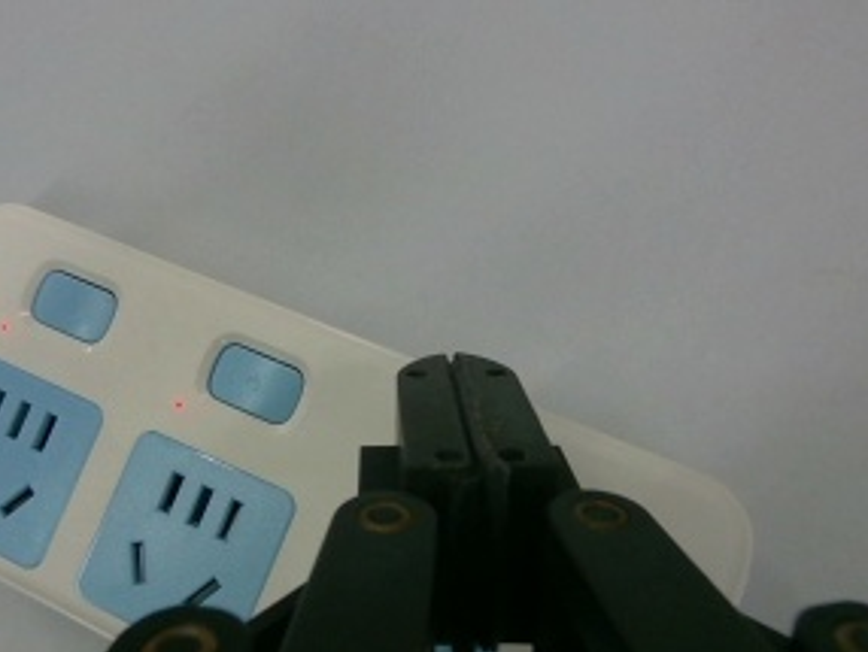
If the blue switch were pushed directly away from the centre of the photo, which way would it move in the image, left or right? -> Left.
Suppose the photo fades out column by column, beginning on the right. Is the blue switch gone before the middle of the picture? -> No.
